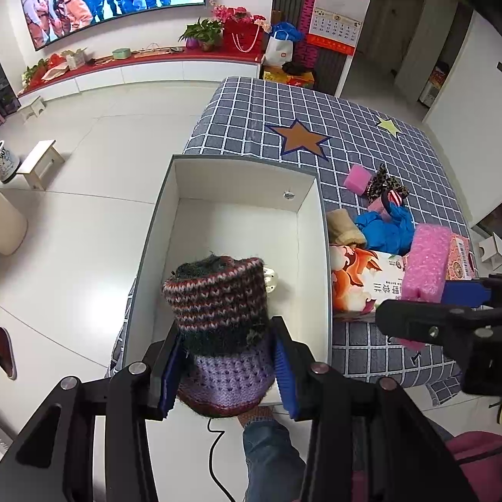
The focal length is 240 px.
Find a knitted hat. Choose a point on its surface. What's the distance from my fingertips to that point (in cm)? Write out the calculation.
Where the fingertips would meet: pixel (227, 325), depth: about 13.1 cm
Knitted hat: pixel (215, 297), depth: about 8.8 cm
Forward = object depth - fingertip depth = 8.8 - 13.1 = -4.3 cm
Right of the fingertips: about -0.4 cm
Down from the fingertips: about -2.2 cm
Straight-line distance = sqrt(forward^2 + right^2 + down^2) = sqrt((-4.3)^2 + (-0.4)^2 + (-2.2)^2) = 4.8 cm
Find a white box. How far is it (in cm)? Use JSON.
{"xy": [221, 204], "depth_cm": 37.6}
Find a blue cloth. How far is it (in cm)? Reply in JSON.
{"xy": [391, 238], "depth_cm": 31.6}
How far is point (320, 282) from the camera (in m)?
0.259
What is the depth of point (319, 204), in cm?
28.6
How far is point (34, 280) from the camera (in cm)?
87.6
